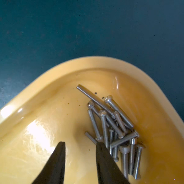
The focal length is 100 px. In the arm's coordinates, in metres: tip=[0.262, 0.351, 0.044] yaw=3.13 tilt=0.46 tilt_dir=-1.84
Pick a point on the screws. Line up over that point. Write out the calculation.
Screws: at (117, 130)
Going straight down, the gripper lands at: (75, 134)
Offset right in the image: about 0.048 m
Offset up in the image: about 0.008 m
Image right, in the arm's axes = (cos(yaw), sin(yaw)) = (cos(3.13), sin(3.13)) = (-1.000, 0.012)
Image up, in the arm's axes = (-sin(yaw), cos(yaw)) = (-0.012, -1.000)
Move = offset right * image right + offset up * image up = 0.048 * (-1.000, 0.012) + 0.008 * (-0.012, -1.000) = (-0.048, -0.007) m
Target = tip + move = (0.262, 0.351) + (-0.048, -0.007) = (0.214, 0.344) m
Length of the move = sqrt((-0.048)^2 + (-0.007)^2) = 0.049 m
Lined up to begin with (within 0.02 m)? 0.049 >= 0.02, so no
